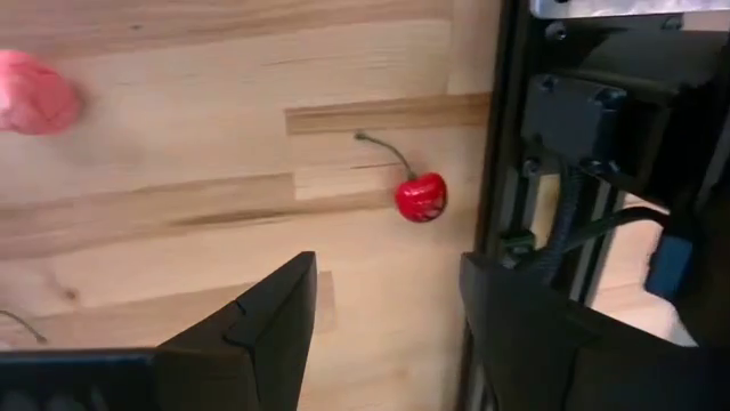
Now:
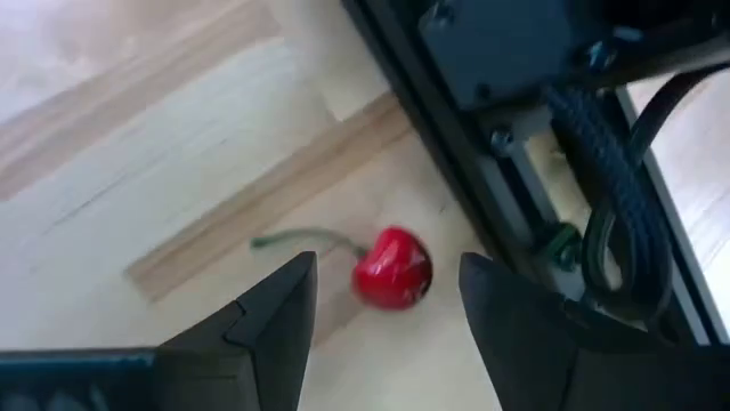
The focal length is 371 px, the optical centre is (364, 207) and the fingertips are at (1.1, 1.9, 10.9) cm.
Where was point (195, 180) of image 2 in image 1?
[348, 82]
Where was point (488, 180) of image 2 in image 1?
[506, 184]
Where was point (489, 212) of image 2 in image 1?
[494, 201]
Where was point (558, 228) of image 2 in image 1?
[526, 233]
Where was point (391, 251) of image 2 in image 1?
[427, 188]
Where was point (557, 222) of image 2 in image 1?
[528, 230]
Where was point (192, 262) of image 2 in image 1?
[320, 125]
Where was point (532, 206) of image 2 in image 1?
[520, 213]
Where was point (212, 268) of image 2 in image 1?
[329, 135]
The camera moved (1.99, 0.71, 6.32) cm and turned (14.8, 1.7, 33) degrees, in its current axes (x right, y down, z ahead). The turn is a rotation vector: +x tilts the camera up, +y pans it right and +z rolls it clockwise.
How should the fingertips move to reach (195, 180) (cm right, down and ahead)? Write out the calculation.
Match in image 1: (348, 82)
Lens distortion: small
With the camera's turn undone = (348, 82) rotated by (-14.8, -1.7, -33) degrees = (302, 207)
Shift in x = 302 − 195 = 107 px
Pixels from centre = 302 − 364 = -62 px
Depth = (focal length × move right − pixels from centre × move ahead) / shift = (371 × 1.99 − (-62) × 6.32) / 107 = (738.29 − (-391.84)) / 107 = 1130.13 / 107 = 10.6 cm
Right of the camera = (x − centre x) × depth / focal length = (195 − 364) × 10.6 / 371 = -4.8 cm
Down from the camera = (y − centre y) × depth / focal length = (180 − 207) × 10.6 / 371 = -0.8 cm
Offset = (right, down, depth) − fingertips = (-4.8, -0.8, 10.6) − (1.1, 1.9, 10.9) = (-5.9, -2.7, -0.3) cm
Would the fingertips close on that exact spot? no
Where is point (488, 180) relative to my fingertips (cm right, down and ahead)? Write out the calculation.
Match in image 1: (506, 184)
Lens distortion: small
With the camera's turn undone = (506, 184) rotated by (-14.8, -1.7, -33) degrees = (485, 205)
Shift in y = 205 − 180 = 25 px
Pixels from centre = 205 − 207 = -2 px
Depth = (focal length × move down − pixels from centre × move ahead) / shift = (371 × 0.71 − (-2) × 6.32) / 25 = (263.41 − (-12.64)) / 25 = 276.05 / 25 = 11.0 cm
Right of the camera = (x − centre x) × depth / focal length = (488 − 364) × 11.0 / 371 = 3.7 cm
Down from the camera = (y − centre y) × depth / focal length = (180 − 207) × 11.0 / 371 = -0.8 cm
Offset = (right, down, depth) − fingertips = (3.7, -0.8, 11.0) − (1.1, 1.9, 10.9) = (2.6, -2.7, 0.1) cm
Would the fingertips close on that exact spot? no
